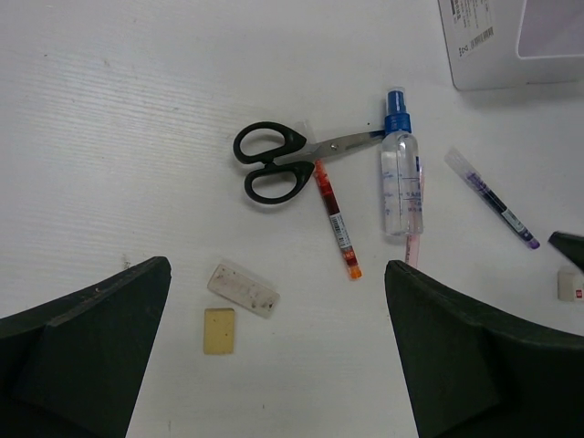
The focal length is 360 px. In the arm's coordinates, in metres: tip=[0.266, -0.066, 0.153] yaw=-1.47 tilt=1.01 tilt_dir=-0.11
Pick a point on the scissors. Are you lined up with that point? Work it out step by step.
Scissors: pixel (301, 155)
Going straight down, the gripper lands at: (226, 261)
Error right in the picture ≈ 0.058 m
Error up in the picture ≈ 0.086 m
Picture right, in the arm's axes = (cos(yaw), sin(yaw)) = (cos(-1.47), sin(-1.47)) = (0.101, -0.995)
Picture up, in the arm's axes = (-sin(yaw), cos(yaw)) = (0.995, 0.101)
Move = error right × picture right + error up × picture up = 0.058 × (0.101, -0.995) + 0.086 × (0.995, 0.101) = (0.091, -0.049) m
Goal = tip + move = (0.266, -0.066) + (0.091, -0.049) = (0.357, -0.115) m
Length of the move = √(0.091² + (-0.049)²) = 0.103 m
Lined up (within 0.02 m)? 0.103 ≥ 0.02, so no
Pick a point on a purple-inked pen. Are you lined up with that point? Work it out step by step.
Purple-inked pen: pixel (454, 160)
Going straight down, the gripper lands at: (226, 261)
Error right in the picture ≈ 0.221 m
Error up in the picture ≈ 0.099 m
Picture right, in the arm's axes = (cos(yaw), sin(yaw)) = (cos(-1.47), sin(-1.47)) = (0.101, -0.995)
Picture up, in the arm's axes = (-sin(yaw), cos(yaw)) = (0.995, 0.101)
Move = error right × picture right + error up × picture up = 0.221 × (0.101, -0.995) + 0.099 × (0.995, 0.101) = (0.121, -0.210) m
Goal = tip + move = (0.266, -0.066) + (0.121, -0.210) = (0.387, -0.276) m
Length of the move = √(0.121² + (-0.210)²) = 0.242 m
Lined up (within 0.02 m)? 0.242 ≥ 0.02, so no
